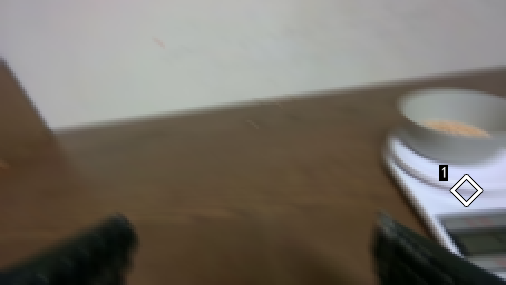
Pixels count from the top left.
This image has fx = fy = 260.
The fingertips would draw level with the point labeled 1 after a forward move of 14.5 cm.
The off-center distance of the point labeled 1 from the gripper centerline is 22.0 cm right.
